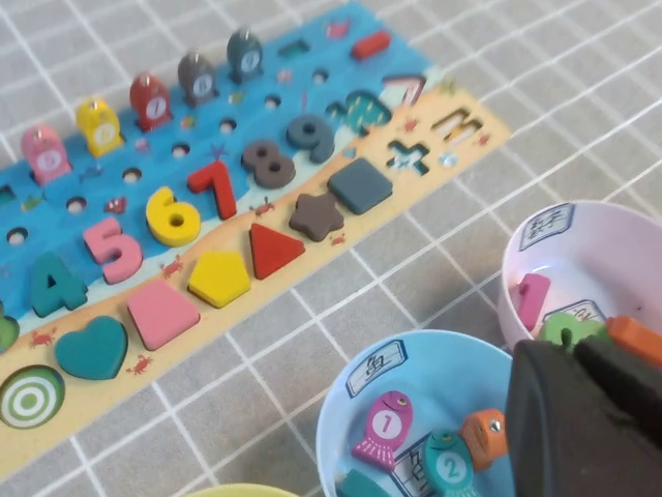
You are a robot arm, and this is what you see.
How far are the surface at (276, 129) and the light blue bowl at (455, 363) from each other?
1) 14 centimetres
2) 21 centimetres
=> 2
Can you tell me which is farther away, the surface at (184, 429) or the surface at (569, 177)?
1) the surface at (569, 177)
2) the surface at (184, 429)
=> 1
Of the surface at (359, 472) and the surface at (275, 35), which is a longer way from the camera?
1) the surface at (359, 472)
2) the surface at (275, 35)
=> 2
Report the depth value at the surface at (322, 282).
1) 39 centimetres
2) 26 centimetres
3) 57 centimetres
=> 1
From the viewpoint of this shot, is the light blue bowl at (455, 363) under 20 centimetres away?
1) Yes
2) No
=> 2
